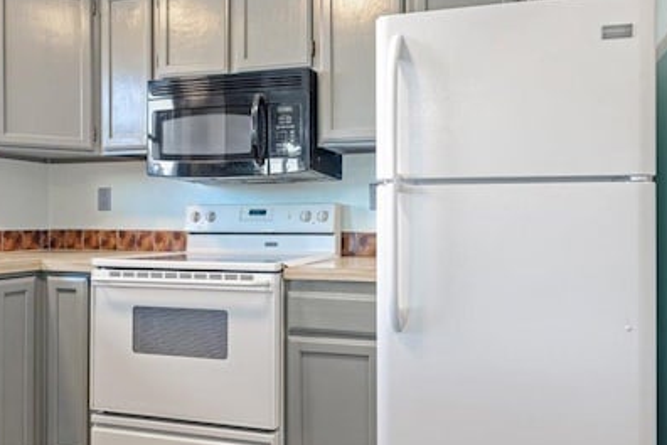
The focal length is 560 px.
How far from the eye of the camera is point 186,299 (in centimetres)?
193

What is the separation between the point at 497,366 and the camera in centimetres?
144

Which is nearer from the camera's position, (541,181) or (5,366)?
(541,181)

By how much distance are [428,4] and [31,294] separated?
1.81 m

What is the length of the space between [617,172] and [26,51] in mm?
2287

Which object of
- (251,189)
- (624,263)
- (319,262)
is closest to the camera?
(624,263)

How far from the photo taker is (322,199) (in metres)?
2.48

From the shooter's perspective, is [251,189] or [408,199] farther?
[251,189]

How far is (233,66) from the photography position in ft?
7.61

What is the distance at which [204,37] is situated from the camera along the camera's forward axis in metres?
2.36

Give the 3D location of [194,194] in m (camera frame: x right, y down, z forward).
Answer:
(-0.64, -0.13, 2.70)

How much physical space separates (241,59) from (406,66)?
98 centimetres

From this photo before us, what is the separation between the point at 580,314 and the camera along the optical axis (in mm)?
1362

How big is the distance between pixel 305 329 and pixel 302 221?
27.3 inches

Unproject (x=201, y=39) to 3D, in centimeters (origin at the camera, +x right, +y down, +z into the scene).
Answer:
(-53, -74, 237)

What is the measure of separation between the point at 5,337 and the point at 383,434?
1.40 metres

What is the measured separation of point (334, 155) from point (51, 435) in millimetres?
1531

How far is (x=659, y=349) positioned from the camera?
1596 millimetres

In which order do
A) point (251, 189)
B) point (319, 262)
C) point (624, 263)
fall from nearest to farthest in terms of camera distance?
point (624, 263) → point (319, 262) → point (251, 189)

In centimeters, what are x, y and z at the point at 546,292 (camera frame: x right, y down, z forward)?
(55, 18, 139)

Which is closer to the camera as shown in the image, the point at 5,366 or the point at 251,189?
the point at 5,366

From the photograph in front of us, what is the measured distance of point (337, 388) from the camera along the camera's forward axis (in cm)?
180

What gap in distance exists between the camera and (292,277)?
1861mm
